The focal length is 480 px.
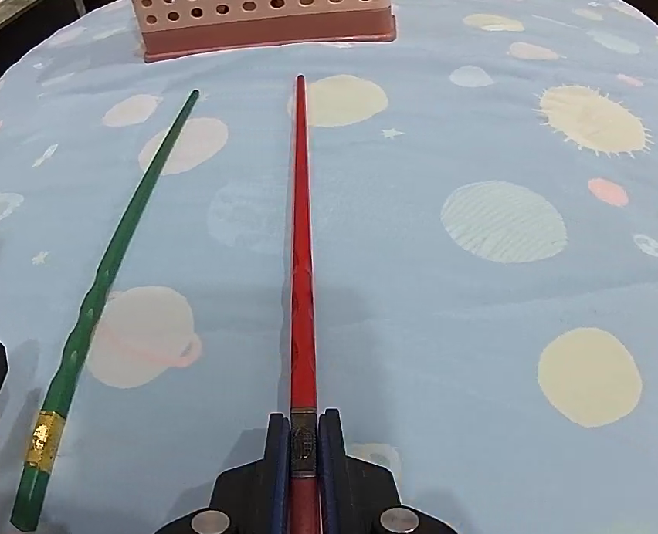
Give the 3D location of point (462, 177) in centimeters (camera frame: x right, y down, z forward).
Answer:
(5.6, -3.8, 19.3)

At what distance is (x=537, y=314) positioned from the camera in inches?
5.70

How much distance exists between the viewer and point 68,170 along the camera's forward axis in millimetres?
228

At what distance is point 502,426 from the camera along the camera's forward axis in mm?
121

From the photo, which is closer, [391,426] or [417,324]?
[391,426]

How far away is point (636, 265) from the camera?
0.505ft

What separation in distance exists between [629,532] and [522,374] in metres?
0.06

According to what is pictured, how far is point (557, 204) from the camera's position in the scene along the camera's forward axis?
179 millimetres

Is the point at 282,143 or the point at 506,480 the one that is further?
the point at 282,143

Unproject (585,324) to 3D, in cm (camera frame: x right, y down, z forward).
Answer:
(8.4, 1.7, 14.0)

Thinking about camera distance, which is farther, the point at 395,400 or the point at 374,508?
the point at 395,400

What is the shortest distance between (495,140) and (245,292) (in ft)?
0.44

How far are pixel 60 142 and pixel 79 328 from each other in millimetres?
160

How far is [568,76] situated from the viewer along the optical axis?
0.835ft

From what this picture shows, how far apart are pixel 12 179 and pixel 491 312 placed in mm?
260

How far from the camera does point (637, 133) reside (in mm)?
213

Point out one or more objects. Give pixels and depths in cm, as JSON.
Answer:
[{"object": "red chopstick", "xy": [301, 224], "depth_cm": 17.5}]

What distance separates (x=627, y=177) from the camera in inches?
7.41
